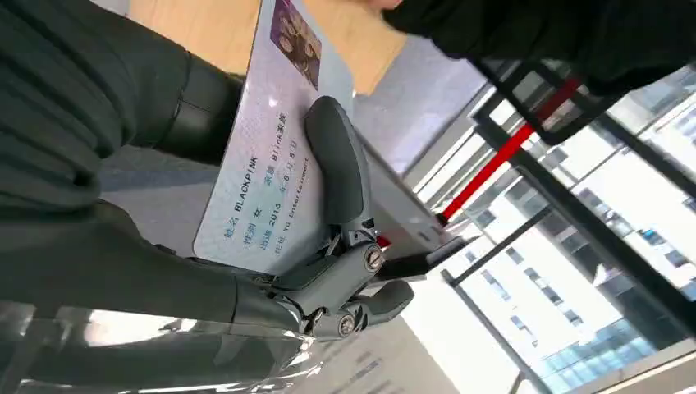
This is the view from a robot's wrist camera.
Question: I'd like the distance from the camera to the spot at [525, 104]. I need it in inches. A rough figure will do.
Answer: 36 inches

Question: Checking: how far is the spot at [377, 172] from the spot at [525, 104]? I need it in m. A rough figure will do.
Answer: 0.68 meters

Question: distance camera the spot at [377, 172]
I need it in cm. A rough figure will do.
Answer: 149 centimeters

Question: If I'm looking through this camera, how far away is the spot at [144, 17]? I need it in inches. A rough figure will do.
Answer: 13 inches

